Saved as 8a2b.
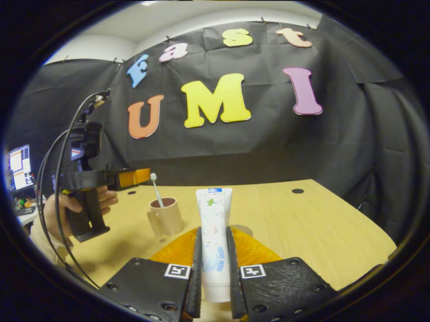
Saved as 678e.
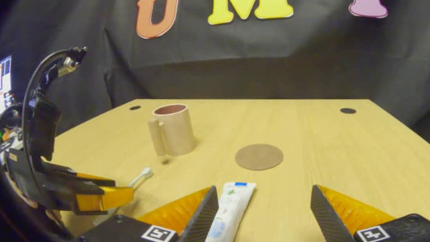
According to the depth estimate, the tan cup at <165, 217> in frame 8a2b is 0.301m from the camera.
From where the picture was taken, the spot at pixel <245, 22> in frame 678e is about 0.628m away.
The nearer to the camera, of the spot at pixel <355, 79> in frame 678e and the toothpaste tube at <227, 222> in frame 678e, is the toothpaste tube at <227, 222> in frame 678e.
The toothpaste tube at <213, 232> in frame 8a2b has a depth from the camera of 0.115m.
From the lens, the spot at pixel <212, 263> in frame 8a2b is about 0.083m away.
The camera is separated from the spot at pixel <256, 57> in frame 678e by 0.639m.
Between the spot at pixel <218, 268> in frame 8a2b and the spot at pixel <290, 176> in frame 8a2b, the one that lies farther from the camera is the spot at pixel <290, 176> in frame 8a2b.
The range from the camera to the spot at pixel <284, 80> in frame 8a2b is 0.547m.
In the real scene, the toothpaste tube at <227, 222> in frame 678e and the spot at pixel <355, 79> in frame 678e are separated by 0.650m, point to point.
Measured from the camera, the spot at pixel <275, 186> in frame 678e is 0.254m away.
